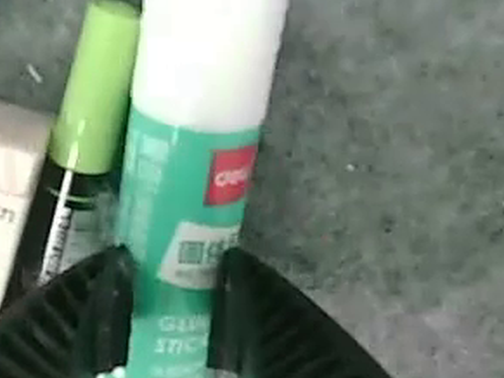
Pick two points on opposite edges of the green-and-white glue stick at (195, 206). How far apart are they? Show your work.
Actual size ≈ 1.9 cm
Opposite edges: (120, 194), (243, 214)
Size in the image = √((243 − 120)² + (214 − 194)²) = 125 px
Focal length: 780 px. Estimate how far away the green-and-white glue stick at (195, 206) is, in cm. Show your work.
Depth = focal length × actual size ÷ size in the image = 780 × 1.9 ÷ 125 = 11.9 cm
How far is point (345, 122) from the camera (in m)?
0.126
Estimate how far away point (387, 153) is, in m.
0.129
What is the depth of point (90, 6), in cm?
11.6
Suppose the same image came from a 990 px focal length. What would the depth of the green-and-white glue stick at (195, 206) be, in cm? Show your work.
Depth = focal length × actual size ÷ size in the image = 990 × 1.9 ÷ 125 = 15.0 cm
